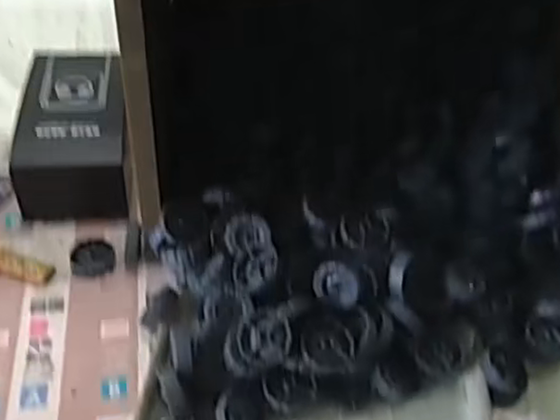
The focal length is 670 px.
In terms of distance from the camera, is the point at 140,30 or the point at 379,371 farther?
the point at 379,371

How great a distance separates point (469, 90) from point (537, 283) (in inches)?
8.21

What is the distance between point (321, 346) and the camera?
493 mm

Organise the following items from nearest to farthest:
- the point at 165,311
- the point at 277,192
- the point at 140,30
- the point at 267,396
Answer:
the point at 140,30, the point at 267,396, the point at 165,311, the point at 277,192

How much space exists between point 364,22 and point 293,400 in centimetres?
39.9

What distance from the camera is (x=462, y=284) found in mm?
548

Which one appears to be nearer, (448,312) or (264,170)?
(448,312)

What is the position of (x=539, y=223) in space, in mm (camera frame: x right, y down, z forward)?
(235, 12, 607)

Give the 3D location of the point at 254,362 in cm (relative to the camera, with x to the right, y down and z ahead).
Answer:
(-1.9, 11.1, 49.4)

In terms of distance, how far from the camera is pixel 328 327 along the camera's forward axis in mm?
498

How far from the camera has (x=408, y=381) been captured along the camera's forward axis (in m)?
0.52

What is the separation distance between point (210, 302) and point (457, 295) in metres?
0.20

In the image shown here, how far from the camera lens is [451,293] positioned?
54.5 cm

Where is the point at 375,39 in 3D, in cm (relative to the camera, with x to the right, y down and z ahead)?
(9.9, -17.7, 69.8)

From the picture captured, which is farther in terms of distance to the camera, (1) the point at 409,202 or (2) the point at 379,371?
(1) the point at 409,202

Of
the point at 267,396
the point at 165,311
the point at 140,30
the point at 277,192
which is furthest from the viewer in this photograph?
the point at 277,192

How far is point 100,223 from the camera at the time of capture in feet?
2.13

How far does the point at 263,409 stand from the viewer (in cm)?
49.6

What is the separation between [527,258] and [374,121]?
197mm

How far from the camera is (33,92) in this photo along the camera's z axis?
0.66 meters

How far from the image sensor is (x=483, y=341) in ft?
1.78

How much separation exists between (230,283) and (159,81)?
236mm

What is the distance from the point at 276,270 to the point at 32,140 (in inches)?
10.35
